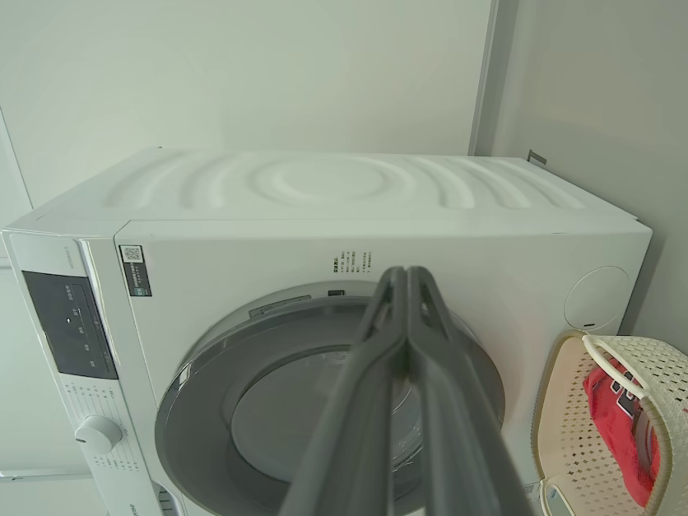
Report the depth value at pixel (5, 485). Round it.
101 centimeters
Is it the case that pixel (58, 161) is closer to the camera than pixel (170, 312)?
no
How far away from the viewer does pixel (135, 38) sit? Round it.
72 centimeters
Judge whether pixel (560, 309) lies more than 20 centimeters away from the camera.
yes
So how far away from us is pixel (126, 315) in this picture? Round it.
41 centimeters
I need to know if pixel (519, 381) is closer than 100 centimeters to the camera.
yes
